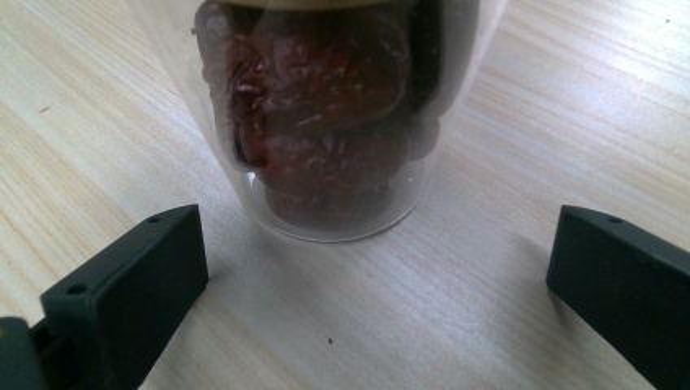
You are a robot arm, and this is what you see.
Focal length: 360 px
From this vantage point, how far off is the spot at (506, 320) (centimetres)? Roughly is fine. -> The depth is 12 cm.
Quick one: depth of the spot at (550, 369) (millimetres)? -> Roughly 111 mm.
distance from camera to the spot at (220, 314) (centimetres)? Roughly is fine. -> Approximately 12 cm.
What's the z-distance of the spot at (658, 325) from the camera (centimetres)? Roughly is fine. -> About 7 cm from the camera.
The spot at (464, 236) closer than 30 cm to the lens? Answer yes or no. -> Yes.
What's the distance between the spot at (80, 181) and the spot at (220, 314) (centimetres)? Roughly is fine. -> Around 8 cm, point to point.
